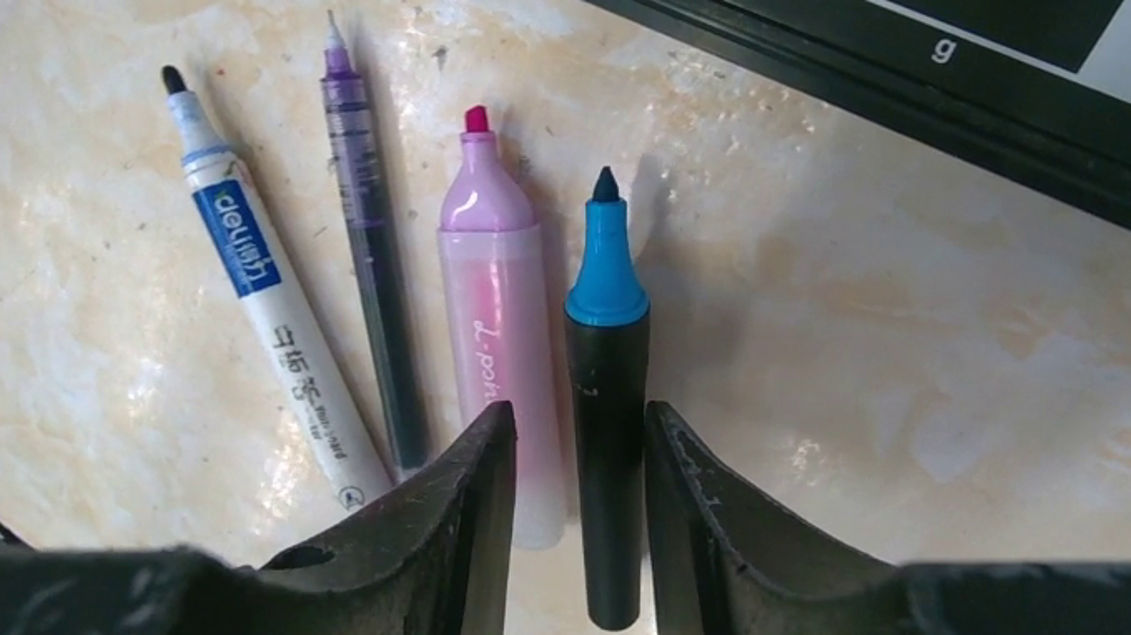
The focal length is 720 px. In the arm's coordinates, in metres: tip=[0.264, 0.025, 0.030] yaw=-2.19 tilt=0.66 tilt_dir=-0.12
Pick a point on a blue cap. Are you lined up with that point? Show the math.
Blue cap: pixel (607, 303)
Where the gripper would land, going straight down: (581, 416)
Offset right in the picture ≈ 0.009 m
Offset up in the picture ≈ 0.027 m
Picture right, in the arm's axes = (cos(yaw), sin(yaw)) = (cos(-2.19), sin(-2.19)) = (-0.580, -0.814)
Picture up, in the arm's axes = (-sin(yaw), cos(yaw)) = (0.814, -0.580)
Move = offset right * picture right + offset up * picture up = 0.009 * (-0.580, -0.814) + 0.027 * (0.814, -0.580) = (0.017, -0.023) m
Goal = tip + move = (0.264, 0.025) + (0.017, -0.023) = (0.281, 0.002) m
Distance to move = sqrt(0.017^2 + (-0.023)^2) = 0.029 m
Lined up (within 0.02 m)? 0.029 >= 0.02, so no
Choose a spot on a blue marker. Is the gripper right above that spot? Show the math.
Blue marker: pixel (215, 172)
Where the gripper would land, going straight down: (581, 416)
Offset right in the picture ≈ -0.099 m
Offset up in the picture ≈ 0.045 m
Picture right, in the arm's axes = (cos(yaw), sin(yaw)) = (cos(-2.19), sin(-2.19)) = (-0.580, -0.814)
Picture up, in the arm's axes = (-sin(yaw), cos(yaw)) = (0.814, -0.580)
Move = offset right * picture right + offset up * picture up = -0.099 * (-0.580, -0.814) + 0.045 * (0.814, -0.580) = (0.094, 0.054) m
Goal = tip + move = (0.264, 0.025) + (0.094, 0.054) = (0.358, 0.079) m
Distance to move = sqrt(0.094^2 + 0.054^2) = 0.108 m
Lined up (within 0.02 m)? 0.108 >= 0.02, so no
